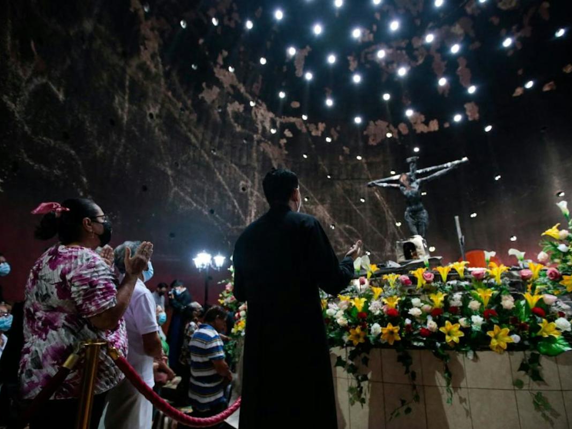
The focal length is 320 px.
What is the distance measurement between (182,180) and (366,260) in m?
5.43

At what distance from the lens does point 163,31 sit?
288 inches

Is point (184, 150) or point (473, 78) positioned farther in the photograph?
point (473, 78)

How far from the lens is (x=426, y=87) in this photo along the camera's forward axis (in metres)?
10.6

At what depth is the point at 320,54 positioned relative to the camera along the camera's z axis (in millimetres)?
10776

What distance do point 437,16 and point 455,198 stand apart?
5648mm

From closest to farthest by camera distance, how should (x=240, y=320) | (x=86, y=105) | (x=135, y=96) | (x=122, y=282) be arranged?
(x=122, y=282), (x=240, y=320), (x=86, y=105), (x=135, y=96)

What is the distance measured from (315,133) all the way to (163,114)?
540 cm

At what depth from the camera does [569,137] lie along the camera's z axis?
25.8 feet

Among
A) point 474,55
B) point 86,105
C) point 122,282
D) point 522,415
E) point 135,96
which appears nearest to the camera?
point 122,282

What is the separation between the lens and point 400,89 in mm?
10937

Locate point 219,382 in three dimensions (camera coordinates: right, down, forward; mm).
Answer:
(-629, 1591, 3002)

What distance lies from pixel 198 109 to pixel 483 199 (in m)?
8.56

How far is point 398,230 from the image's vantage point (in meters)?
11.0

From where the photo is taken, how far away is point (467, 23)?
30.7 feet

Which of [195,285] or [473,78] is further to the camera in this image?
[473,78]

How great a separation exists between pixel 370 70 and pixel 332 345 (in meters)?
10.4

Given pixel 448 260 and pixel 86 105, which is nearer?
pixel 86 105

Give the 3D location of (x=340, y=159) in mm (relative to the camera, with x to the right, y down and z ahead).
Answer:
(1949, -1934, 11188)

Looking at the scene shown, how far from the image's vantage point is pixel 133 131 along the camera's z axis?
6.50 metres

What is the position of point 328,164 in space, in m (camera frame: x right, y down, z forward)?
(1.47, -1.74, 11.03)

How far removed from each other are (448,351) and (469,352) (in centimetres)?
15

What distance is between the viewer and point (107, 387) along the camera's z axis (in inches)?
54.6
